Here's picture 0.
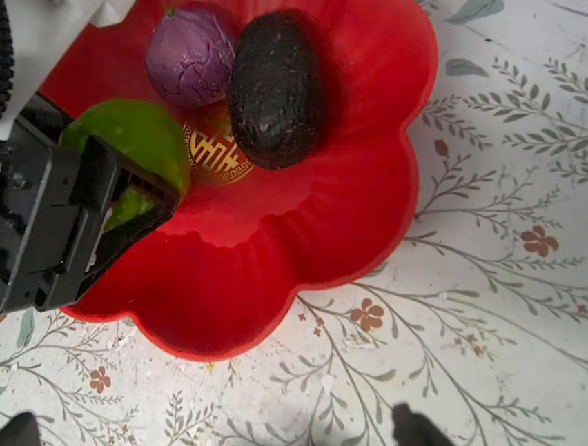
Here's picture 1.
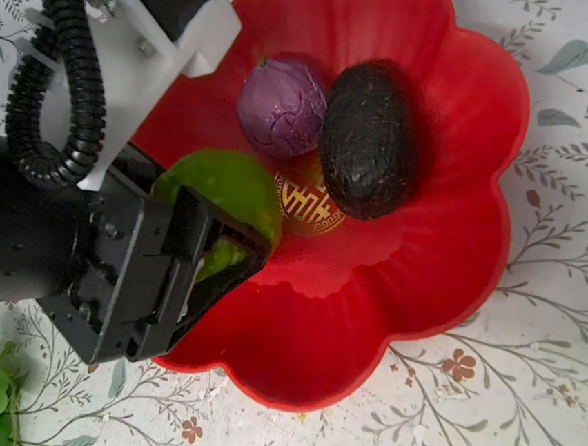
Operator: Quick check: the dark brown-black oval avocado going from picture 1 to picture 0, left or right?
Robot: left
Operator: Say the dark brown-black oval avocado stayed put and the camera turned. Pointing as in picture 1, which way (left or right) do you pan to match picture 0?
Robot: right
